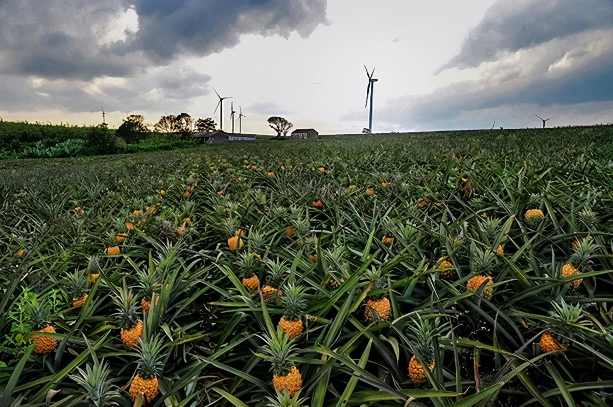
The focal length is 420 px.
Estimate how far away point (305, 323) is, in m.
1.725
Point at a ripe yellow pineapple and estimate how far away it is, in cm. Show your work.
Pixel: (422, 346)
Edges: (417, 383), (426, 319)
Apparent span = √((426 - 417)² + (383 - 319)²) = 65 px
True span ≈ 24.2 cm
Depth = focal length · true span / apparent span = 420 · 24.2 / 65 = 156.4 cm
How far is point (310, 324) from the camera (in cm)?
174.5
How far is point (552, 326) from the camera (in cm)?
163.3
